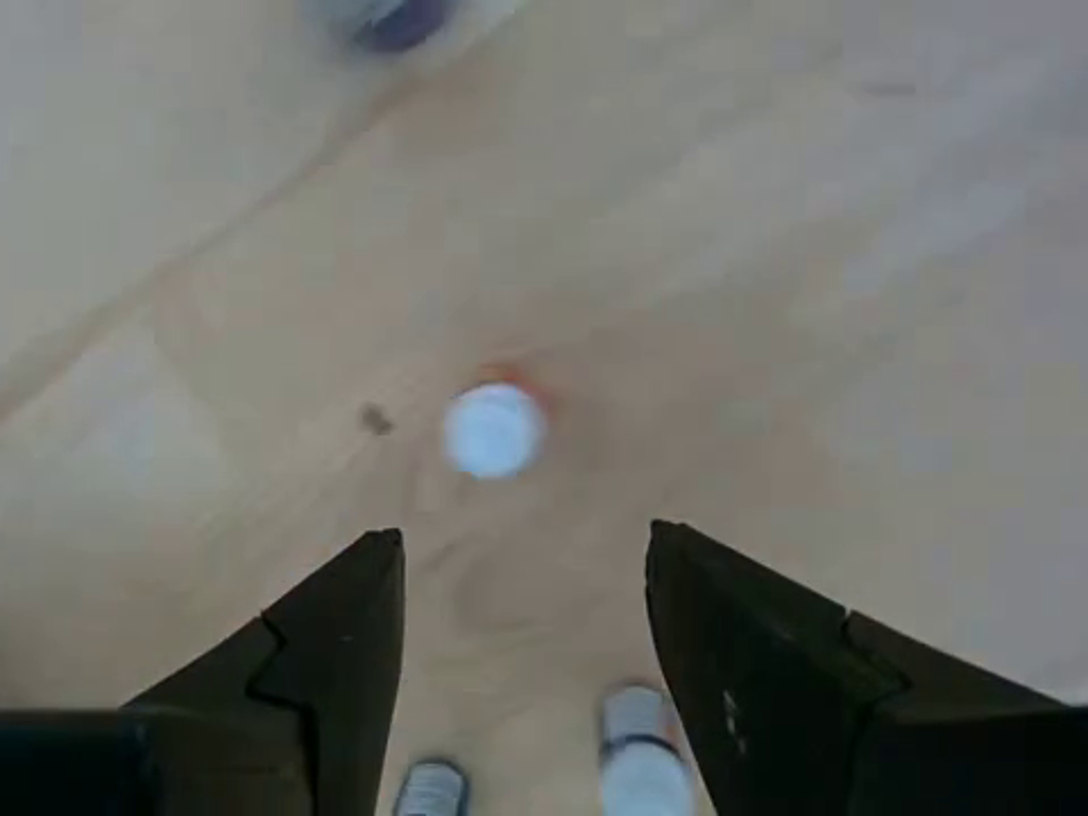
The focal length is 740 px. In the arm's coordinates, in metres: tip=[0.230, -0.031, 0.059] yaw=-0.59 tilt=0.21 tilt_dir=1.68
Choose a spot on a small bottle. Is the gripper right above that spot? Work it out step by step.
Small bottle: at (649, 780)
Spot straight below the gripper: (533, 443)
Gap right in the image: about 0.026 m
Gap up in the image: about -0.066 m
Image right, in the arm's axes = (cos(yaw), sin(yaw)) = (cos(-0.59), sin(-0.59)) = (0.831, -0.556)
Image up, in the arm's axes = (-sin(yaw), cos(yaw)) = (0.556, 0.831)
Move = gap right * image right + gap up * image up = 0.026 * (0.831, -0.556) + (-0.066) * (0.556, 0.831) = (-0.015, -0.069) m
Goal = tip + move = (0.230, -0.031) + (-0.015, -0.069) = (0.215, -0.100) m
Length of the move = sqrt((-0.015)^2 + (-0.069)^2) = 0.071 m
Lined up (within 0.02 m)? 0.071 >= 0.02, so no
